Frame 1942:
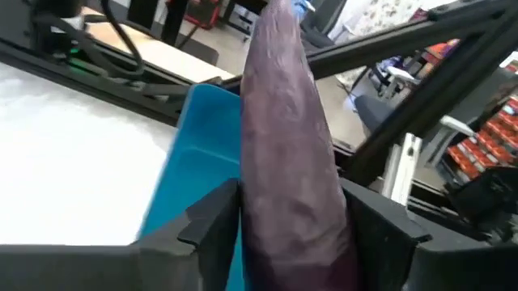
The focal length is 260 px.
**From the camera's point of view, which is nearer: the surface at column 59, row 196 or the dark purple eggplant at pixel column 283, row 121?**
dark purple eggplant at pixel column 283, row 121

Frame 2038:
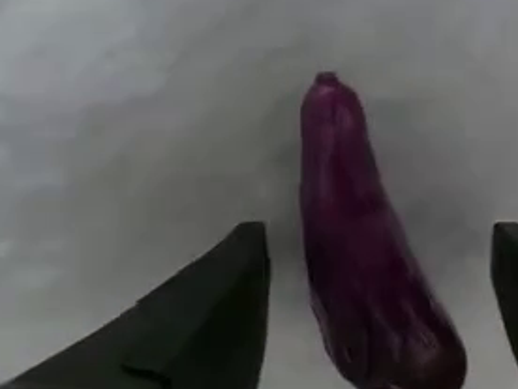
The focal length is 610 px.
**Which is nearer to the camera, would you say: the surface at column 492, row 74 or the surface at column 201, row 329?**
surface at column 201, row 329

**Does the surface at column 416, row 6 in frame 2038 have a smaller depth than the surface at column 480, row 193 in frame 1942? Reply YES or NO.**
YES.

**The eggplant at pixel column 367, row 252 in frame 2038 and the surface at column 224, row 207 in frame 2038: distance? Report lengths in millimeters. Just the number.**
30

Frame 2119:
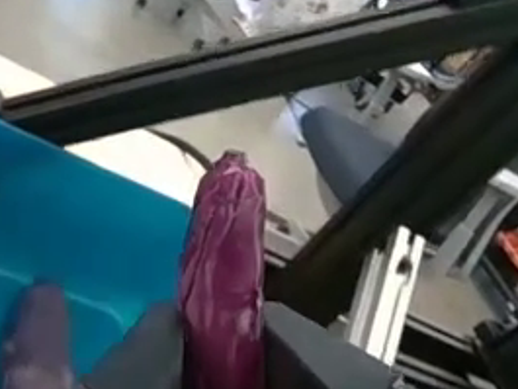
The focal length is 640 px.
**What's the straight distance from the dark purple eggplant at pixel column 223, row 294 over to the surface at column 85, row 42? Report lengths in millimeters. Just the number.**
2736

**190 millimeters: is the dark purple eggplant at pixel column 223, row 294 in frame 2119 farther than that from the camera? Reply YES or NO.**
NO.

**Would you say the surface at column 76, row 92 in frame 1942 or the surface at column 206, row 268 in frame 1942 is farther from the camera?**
surface at column 76, row 92 in frame 1942

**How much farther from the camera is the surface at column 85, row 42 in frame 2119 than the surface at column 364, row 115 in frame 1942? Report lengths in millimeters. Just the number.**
866

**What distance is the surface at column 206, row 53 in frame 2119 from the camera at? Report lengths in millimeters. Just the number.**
263

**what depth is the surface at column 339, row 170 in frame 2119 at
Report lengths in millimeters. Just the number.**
1839

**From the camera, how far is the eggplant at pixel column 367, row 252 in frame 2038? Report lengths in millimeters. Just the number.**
87

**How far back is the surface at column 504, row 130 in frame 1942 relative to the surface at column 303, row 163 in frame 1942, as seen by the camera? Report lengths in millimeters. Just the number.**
2745

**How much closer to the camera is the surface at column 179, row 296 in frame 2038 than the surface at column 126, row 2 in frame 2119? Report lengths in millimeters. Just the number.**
3241

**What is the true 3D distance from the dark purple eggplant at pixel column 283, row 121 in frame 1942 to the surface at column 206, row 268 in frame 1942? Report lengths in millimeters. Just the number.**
49

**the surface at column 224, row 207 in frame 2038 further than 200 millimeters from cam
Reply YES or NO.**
NO.

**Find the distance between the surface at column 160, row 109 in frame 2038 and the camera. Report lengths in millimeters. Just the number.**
101

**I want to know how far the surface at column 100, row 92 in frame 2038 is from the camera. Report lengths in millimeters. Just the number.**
100

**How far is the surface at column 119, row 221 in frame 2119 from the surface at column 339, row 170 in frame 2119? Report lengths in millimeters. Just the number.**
1595

